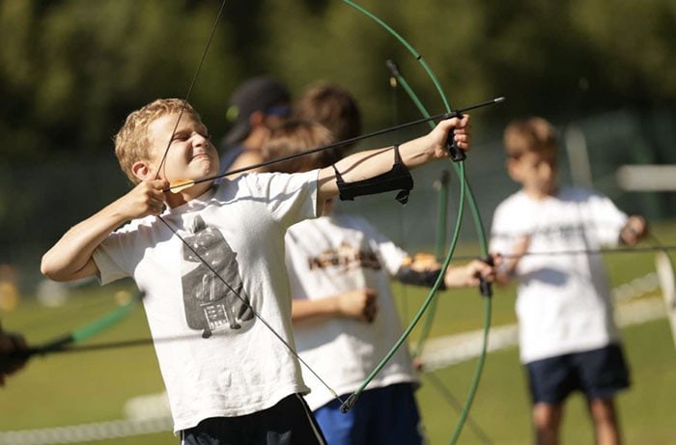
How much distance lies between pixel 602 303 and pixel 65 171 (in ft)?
144

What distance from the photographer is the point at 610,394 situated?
12680 mm

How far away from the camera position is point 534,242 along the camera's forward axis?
42.2 ft

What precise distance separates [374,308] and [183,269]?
2.00m

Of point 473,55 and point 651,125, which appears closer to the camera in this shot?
point 651,125

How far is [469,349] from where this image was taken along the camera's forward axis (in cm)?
2478

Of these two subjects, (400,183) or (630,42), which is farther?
(630,42)

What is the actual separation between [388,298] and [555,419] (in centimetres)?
305

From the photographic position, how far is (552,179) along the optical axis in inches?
517

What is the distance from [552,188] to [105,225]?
6039 millimetres

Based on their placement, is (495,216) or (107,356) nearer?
(495,216)

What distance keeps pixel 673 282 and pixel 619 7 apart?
6418cm

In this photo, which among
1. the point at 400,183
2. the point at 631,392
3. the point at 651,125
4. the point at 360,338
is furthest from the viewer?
the point at 651,125

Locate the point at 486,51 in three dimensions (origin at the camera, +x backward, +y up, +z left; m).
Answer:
(-78.56, 5.09, -4.41)

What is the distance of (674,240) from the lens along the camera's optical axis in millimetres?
40062

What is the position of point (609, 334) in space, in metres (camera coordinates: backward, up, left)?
(-12.76, -0.54, -1.31)

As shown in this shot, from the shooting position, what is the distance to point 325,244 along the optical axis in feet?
32.1

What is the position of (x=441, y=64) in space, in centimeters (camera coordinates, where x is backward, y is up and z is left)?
(-7819, 469, -308)

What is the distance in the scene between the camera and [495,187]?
182 ft

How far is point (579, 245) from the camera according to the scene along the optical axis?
12727 mm

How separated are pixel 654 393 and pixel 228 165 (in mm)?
6808

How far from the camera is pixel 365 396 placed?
953 cm

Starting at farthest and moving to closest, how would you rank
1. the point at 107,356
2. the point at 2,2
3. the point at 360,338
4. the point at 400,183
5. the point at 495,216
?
the point at 2,2 → the point at 107,356 → the point at 495,216 → the point at 360,338 → the point at 400,183
